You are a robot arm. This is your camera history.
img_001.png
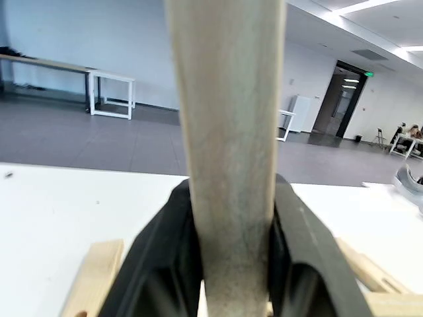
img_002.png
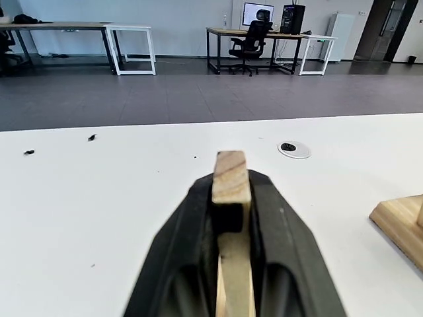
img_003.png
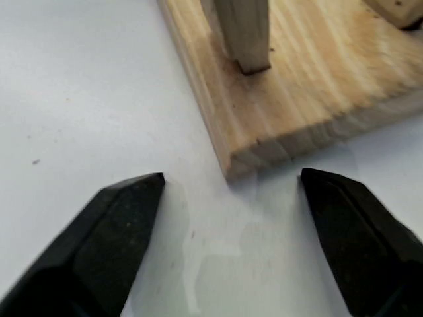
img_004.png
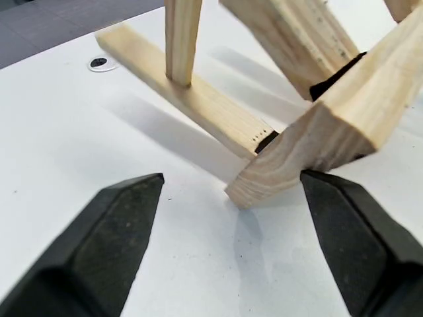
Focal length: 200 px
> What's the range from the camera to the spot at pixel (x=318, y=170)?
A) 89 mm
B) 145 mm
A
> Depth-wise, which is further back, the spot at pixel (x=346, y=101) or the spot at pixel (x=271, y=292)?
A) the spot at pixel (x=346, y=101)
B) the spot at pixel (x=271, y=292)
B
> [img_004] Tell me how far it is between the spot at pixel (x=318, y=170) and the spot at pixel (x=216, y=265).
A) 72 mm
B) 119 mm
B
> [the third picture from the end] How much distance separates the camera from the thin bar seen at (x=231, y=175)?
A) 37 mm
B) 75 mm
B
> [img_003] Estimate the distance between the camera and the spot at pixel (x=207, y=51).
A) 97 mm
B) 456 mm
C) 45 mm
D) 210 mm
A
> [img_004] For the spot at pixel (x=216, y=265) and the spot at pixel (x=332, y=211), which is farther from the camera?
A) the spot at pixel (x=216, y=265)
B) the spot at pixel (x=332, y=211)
A
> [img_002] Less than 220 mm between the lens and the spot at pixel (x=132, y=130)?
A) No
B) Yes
A
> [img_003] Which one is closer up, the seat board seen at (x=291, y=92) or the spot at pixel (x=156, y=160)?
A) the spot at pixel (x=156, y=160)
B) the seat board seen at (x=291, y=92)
B
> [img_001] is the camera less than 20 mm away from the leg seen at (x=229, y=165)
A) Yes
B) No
B
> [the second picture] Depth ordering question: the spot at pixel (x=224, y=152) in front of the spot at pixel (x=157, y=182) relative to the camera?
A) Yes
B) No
A
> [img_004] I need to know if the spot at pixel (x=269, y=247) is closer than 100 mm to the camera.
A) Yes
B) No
B
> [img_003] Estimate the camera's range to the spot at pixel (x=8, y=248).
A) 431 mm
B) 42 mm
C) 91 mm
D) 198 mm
C
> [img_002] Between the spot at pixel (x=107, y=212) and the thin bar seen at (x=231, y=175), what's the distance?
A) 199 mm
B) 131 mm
A
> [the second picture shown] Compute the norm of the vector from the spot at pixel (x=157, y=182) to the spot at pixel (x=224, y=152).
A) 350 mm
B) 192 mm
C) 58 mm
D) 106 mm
B
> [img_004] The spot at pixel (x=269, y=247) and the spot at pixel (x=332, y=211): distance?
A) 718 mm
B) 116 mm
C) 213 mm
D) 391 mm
B
